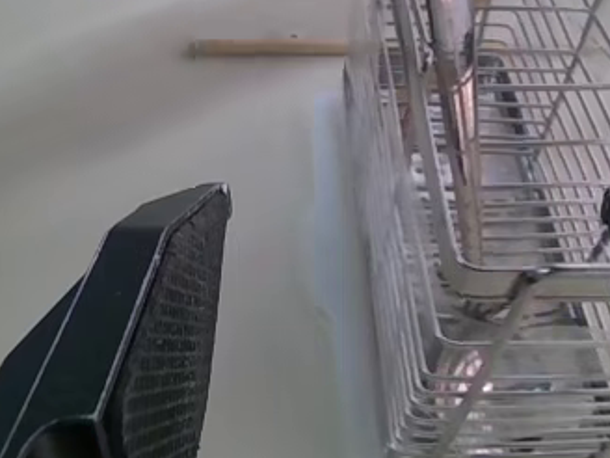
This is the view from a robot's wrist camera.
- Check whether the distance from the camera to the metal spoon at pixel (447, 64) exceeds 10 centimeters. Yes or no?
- yes
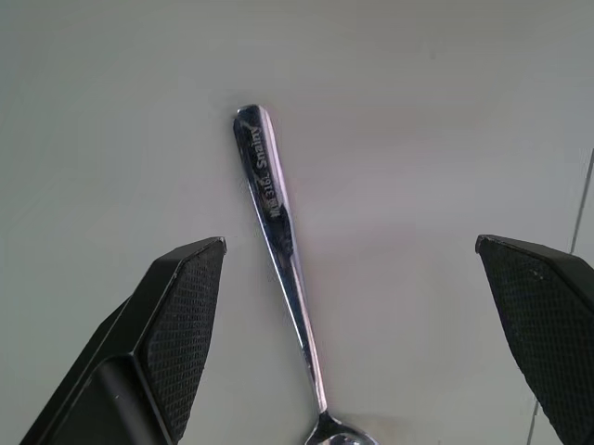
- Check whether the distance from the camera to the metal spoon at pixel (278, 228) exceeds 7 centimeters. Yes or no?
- yes
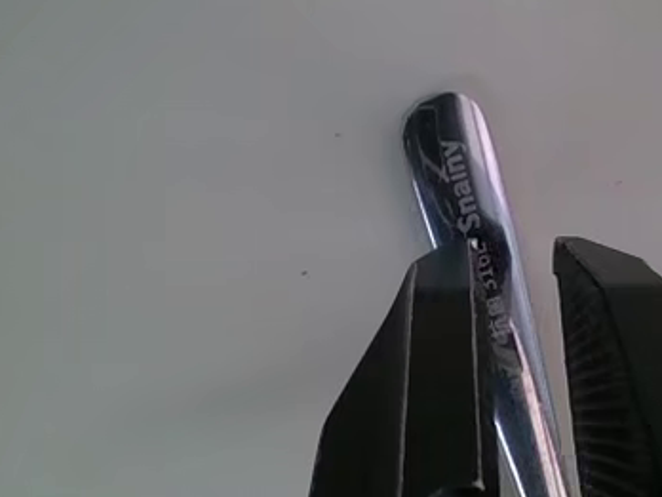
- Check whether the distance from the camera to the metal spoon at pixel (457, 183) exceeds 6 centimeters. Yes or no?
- yes
